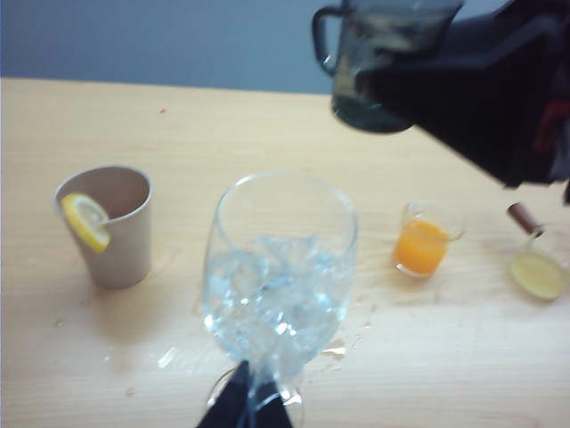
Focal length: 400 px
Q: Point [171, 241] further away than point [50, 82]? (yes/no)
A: no
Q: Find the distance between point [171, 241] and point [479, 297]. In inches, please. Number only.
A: 13.0
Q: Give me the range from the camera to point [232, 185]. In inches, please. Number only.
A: 20.3
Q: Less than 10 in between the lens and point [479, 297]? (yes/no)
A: no
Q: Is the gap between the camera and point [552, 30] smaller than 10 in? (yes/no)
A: yes
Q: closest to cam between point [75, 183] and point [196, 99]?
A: point [75, 183]
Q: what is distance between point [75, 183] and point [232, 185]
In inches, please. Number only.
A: 8.0
